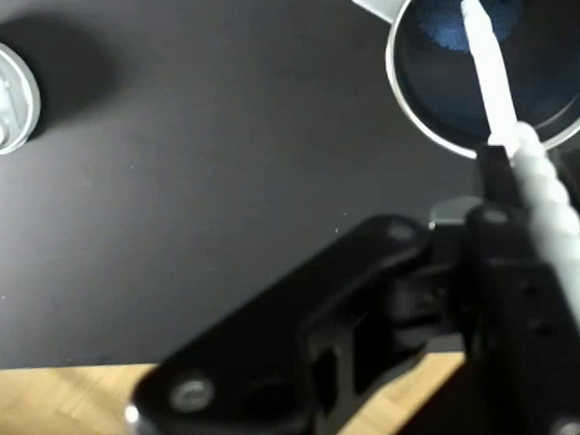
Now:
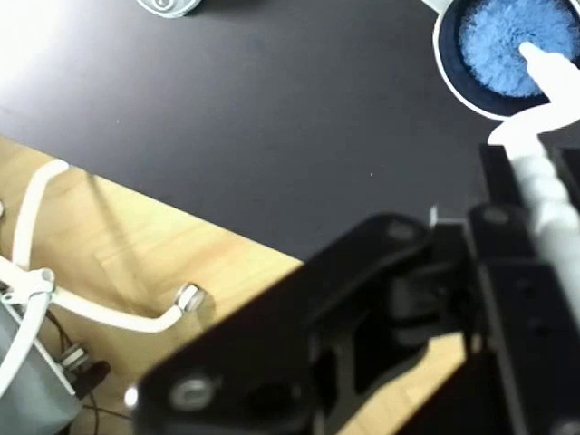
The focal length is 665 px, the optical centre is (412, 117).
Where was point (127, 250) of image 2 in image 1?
[94, 389]
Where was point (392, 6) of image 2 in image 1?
[281, 28]
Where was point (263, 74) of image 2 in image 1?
[158, 171]
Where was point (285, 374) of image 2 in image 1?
on the gripper
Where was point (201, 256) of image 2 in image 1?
hidden
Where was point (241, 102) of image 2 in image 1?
[147, 213]
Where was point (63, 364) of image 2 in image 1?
out of view
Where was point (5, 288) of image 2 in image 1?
out of view
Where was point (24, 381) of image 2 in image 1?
out of view
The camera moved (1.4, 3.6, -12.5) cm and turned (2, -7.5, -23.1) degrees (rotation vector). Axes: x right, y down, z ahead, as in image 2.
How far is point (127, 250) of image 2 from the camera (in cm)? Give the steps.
Same point in image 1: (94, 389)
Lens distortion: small
Corrected for the turn = (94, 389) rotated by (-2, 7.5, 23.1) degrees = (111, 275)
Parallax in y = 275 - 250 = 25 px
Pixels from centre = 275 - 117 = 158 px
Depth = (focal length * move down - pixels from centre * move ahead) / parallax = (665 * 3.6 - 158 * (-12.5)) / 25 = (2394 - (-1975)) / 25 = 4369 / 25 = 174.8 cm
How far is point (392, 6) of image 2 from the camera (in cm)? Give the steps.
Same point in image 1: (281, 28)
Lens distortion: small
Corrected for the turn = (281, 28) rotated by (-2, 7.5, 23.1) degrees = (408, 26)
Parallax in y = 26 - 6 = 20 px
Pixels from centre = 26 - 117 = -91 px
Depth = (focal length * move down - pixels from centre * move ahead) / parallax = (665 * 3.6 - (-91) * (-12.5)) / 20 = (2394 - 1137.5) / 20 = 1256.5 / 20 = 62.8 cm
